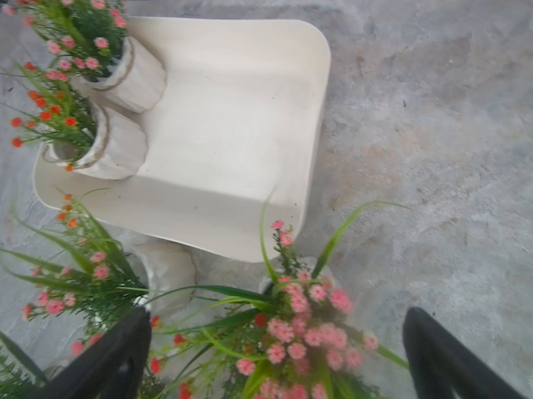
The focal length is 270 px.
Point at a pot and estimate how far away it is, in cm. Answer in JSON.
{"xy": [132, 87], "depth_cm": 36.2}
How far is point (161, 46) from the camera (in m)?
0.392
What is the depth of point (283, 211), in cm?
34.2
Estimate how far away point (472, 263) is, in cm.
29.1
